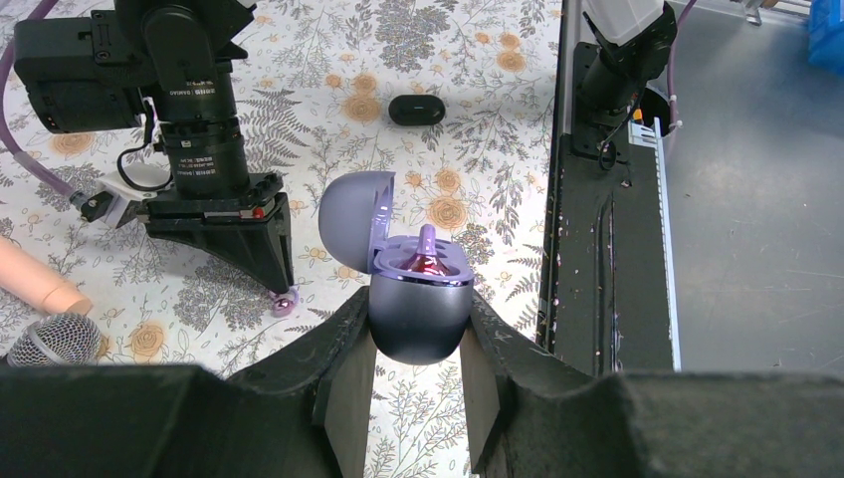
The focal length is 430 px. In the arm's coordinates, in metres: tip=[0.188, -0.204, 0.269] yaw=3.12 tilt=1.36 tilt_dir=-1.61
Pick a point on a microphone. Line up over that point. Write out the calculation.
Microphone: pixel (60, 341)
Where the gripper would land: (417, 297)
Error right in the picture ~ -0.263 m
Error up in the picture ~ 0.033 m (measured in the arm's xy plane; from this camera angle, the point appears below the landing spot)
Picture right, in the arm's axes = (cos(yaw), sin(yaw)) = (cos(3.12), sin(3.12)) = (-1.000, 0.022)
Picture up, in the arm's axes = (-sin(yaw), cos(yaw)) = (-0.022, -1.000)
Move = error right * picture right + error up * picture up = -0.263 * (-1.000, 0.022) + 0.033 * (-0.022, -1.000) = (0.262, -0.039) m
New position = tip + move = (0.188, -0.204) + (0.262, -0.039) = (0.450, -0.243) m
Distance to move = sqrt(0.262**2 + (-0.039)**2) = 0.265 m
Lined up to begin with (within 0.02 m)? 0.265 >= 0.02, so no
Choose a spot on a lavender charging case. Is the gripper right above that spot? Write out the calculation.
Lavender charging case: pixel (420, 303)
Where the gripper would land: (417, 297)
Error right in the picture ~ -0.003 m
Error up in the picture ~ -0.018 m
Picture right, in the arm's axes = (cos(yaw), sin(yaw)) = (cos(3.12), sin(3.12)) = (-1.000, 0.022)
Picture up, in the arm's axes = (-sin(yaw), cos(yaw)) = (-0.022, -1.000)
Move = error right * picture right + error up * picture up = -0.003 * (-1.000, 0.022) + (-0.018) * (-0.022, -1.000) = (0.003, 0.018) m
New position = tip + move = (0.188, -0.204) + (0.003, 0.018) = (0.191, -0.186) m
Distance to move = sqrt(0.003**2 + 0.018**2) = 0.018 m
Lined up (within 0.02 m)? 0.018 < 0.02, so yes
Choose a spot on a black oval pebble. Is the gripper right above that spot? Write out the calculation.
Black oval pebble: pixel (417, 110)
Where the gripper would land: (417, 297)
Error right in the picture ~ 0.013 m
Error up in the picture ~ 0.316 m
Picture right, in the arm's axes = (cos(yaw), sin(yaw)) = (cos(3.12), sin(3.12)) = (-1.000, 0.022)
Picture up, in the arm's axes = (-sin(yaw), cos(yaw)) = (-0.022, -1.000)
Move = error right * picture right + error up * picture up = 0.013 * (-1.000, 0.022) + 0.316 * (-0.022, -1.000) = (-0.020, -0.316) m
New position = tip + move = (0.188, -0.204) + (-0.020, -0.316) = (0.168, -0.520) m
Distance to move = sqrt((-0.020)**2 + (-0.316)**2) = 0.317 m
Lined up (within 0.02 m)? 0.317 >= 0.02, so no
